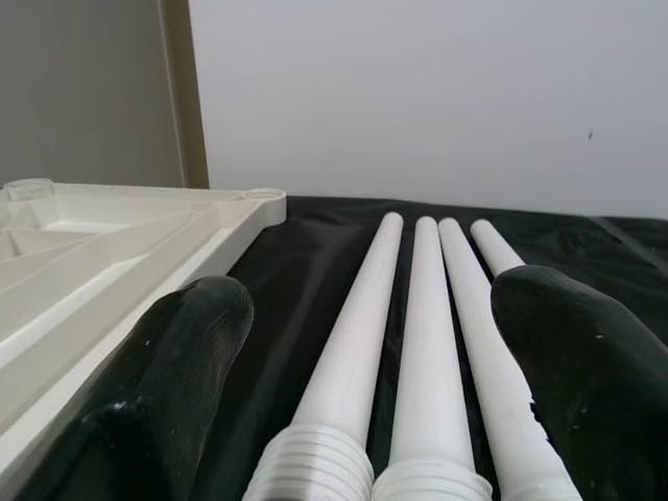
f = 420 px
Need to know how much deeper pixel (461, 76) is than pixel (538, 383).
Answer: ~45 cm
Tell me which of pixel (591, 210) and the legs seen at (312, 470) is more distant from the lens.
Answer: pixel (591, 210)
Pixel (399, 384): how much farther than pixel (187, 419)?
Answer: ~15 cm
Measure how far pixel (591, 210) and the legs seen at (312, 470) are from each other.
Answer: ~56 cm
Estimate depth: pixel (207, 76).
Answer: ~59 cm
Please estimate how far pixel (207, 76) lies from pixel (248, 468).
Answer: ~55 cm
